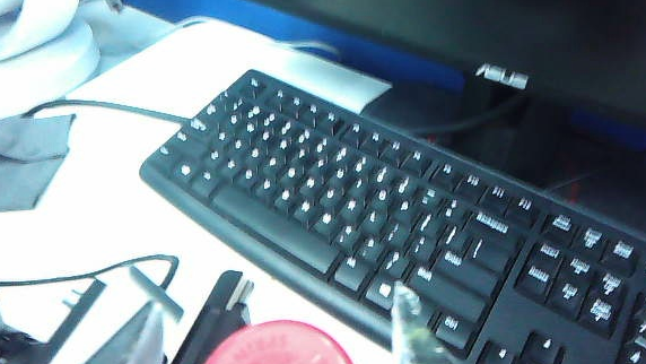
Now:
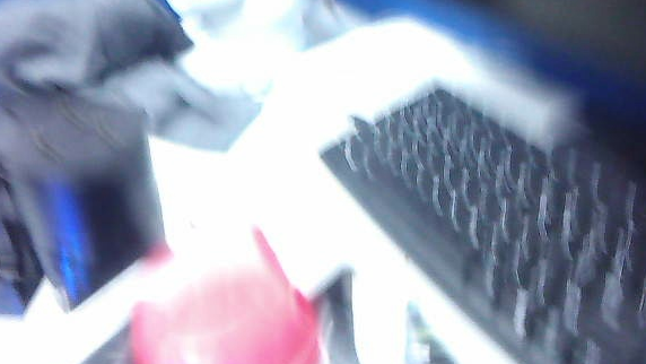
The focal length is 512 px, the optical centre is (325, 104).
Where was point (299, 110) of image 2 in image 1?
[115, 130]
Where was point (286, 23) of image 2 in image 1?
[70, 30]
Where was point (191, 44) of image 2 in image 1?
out of view
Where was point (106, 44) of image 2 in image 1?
out of view
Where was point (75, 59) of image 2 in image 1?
out of view
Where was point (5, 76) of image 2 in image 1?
out of view
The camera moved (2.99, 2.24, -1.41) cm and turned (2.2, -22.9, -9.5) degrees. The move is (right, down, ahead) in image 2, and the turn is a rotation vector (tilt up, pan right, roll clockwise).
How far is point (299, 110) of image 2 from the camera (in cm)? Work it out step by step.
Match in image 1: (115, 130)
Lens distortion: small
Corrected for the turn = (115, 130) rotated by (-2.2, 22.9, 9.5) degrees = (327, 131)
Disparity in x = 327 - 299 = 28 px
Pixels from centre = 327 - 325 = 2 px
Depth = (focal length * move right - pixels from centre * move ahead) / disparity = (512 * 2.99 - 2 * (-1.41)) / 28 = (1530.88 - (-2.82)) / 28 = 1533.7 / 28 = 54.8 cm
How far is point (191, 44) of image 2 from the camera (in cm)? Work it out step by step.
Match in image 1: out of view, so can't triangulate
Depth by eye: about 69.2 cm
